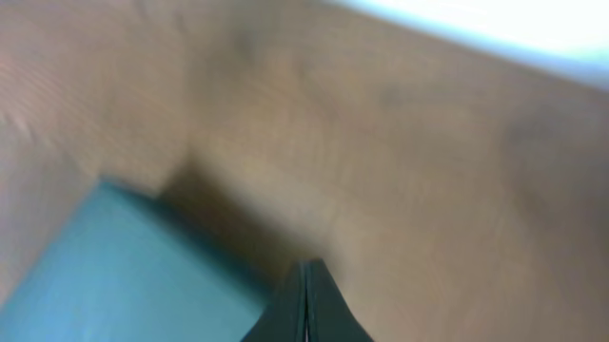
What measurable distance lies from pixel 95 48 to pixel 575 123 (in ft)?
1.928

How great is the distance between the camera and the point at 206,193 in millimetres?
346

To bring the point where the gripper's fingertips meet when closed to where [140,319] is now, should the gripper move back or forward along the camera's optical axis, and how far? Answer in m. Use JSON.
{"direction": "forward", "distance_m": 0.143}

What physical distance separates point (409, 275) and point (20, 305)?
1.118 feet

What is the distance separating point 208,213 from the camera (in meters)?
0.339

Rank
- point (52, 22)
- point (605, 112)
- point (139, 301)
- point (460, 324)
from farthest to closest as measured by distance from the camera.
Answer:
point (52, 22)
point (605, 112)
point (460, 324)
point (139, 301)

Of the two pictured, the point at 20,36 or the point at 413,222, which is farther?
the point at 20,36

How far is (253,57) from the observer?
380 millimetres

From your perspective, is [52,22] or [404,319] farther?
[52,22]

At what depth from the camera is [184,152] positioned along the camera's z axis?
36.5 cm

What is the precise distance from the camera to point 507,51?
1.054ft

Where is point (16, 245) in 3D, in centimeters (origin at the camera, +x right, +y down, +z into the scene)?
(-35.2, 9.4, 37.8)

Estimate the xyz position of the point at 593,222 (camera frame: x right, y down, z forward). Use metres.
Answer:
(0.255, 0.047, 0.267)

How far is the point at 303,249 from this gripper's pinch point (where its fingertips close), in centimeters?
22.0

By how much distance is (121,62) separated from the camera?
0.420 meters

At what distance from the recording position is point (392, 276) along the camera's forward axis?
287mm

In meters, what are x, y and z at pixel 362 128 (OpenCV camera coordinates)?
(0.064, -0.043, 0.330)

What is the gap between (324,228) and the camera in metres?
0.311

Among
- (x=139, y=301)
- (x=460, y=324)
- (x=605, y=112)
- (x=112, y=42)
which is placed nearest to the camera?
(x=139, y=301)

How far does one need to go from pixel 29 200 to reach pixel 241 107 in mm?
300

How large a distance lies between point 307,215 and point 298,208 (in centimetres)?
1.2

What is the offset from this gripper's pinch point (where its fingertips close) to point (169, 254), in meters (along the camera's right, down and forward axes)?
(-0.106, 0.033, 0.152)

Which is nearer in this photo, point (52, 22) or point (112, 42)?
point (112, 42)

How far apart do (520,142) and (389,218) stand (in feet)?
0.476

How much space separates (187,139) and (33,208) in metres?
0.222

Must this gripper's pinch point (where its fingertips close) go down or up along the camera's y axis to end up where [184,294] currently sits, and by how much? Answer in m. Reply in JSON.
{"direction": "down", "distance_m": 0.062}

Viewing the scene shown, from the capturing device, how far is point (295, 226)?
0.317m
